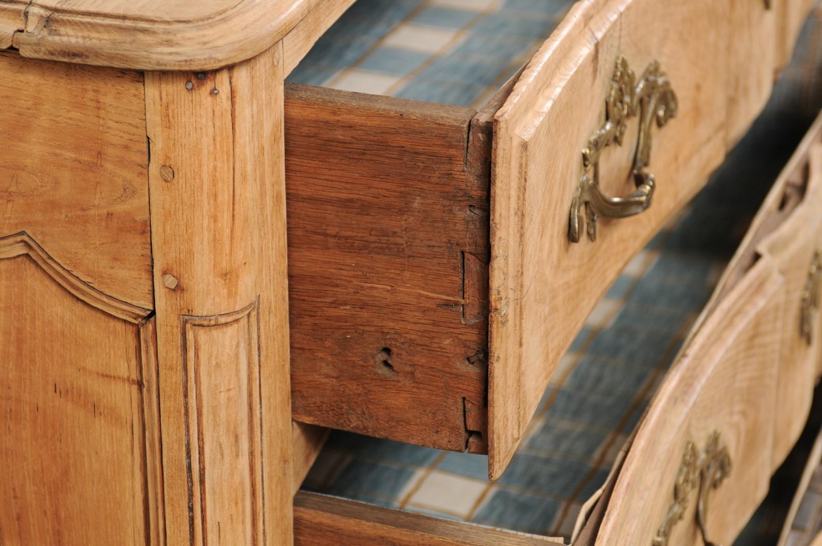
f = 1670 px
| the spot at pixel (379,114) to the brass hardware at (612,131) dist | 152 mm |
| farther of the spot at pixel (688,469) and the spot at pixel (340,249) | the spot at pixel (688,469) |
| the brass hardware at (612,131) observed depth | 801 mm |
| the spot at pixel (379,114) depth | 696 mm |
| camera-to-spot at pixel (372,265) distance | 724 mm |
